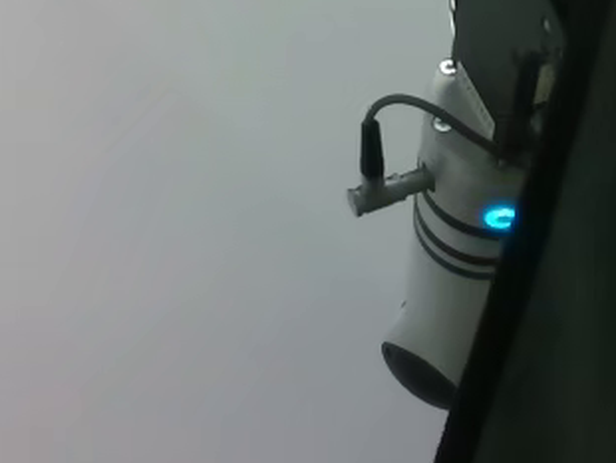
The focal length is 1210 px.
Range to point [175, 320]?
(1) 161.6 centimeters
(2) 91.0 centimeters
2
Find the distance between point [175, 320] and point [336, 328].
(1) 3.6 centimeters
(2) 6.5 centimeters
(3) 21.8 centimeters
(4) 11.9 centimeters
4
i need the depth for point [261, 348]
(1) 89.1 centimeters
(2) 20.9 centimeters
(3) 55.0 centimeters
(4) 33.9 centimeters
1
Tell me the distance from the camera to point [0, 199].
(1) 96.7 centimeters
(2) 233.6 centimeters
(3) 150.3 centimeters
1
